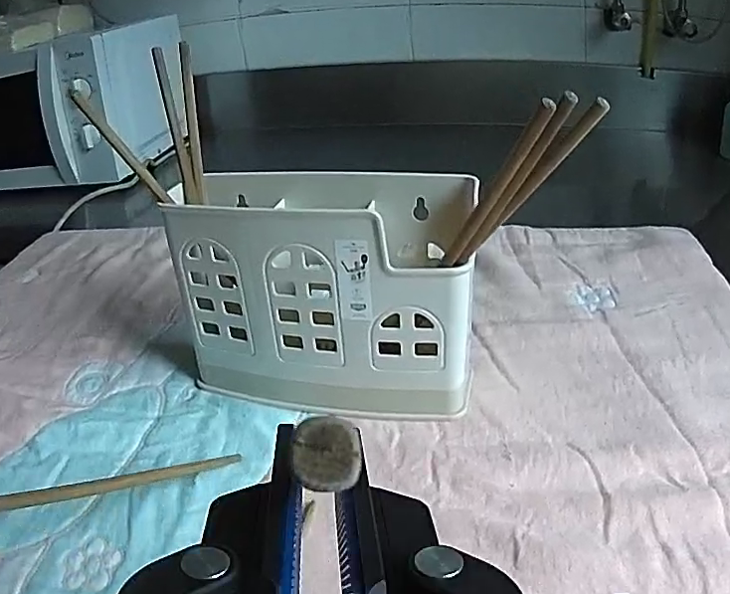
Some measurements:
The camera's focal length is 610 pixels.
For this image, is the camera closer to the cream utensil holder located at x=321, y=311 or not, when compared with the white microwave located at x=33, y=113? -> yep
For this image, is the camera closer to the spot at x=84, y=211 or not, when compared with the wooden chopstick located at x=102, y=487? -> nope
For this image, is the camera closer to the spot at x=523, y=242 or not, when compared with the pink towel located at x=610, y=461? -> nope
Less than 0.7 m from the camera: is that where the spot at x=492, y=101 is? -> nope
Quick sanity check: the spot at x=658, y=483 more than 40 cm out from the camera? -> nope
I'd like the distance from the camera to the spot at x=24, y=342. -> About 49.4 cm from the camera.
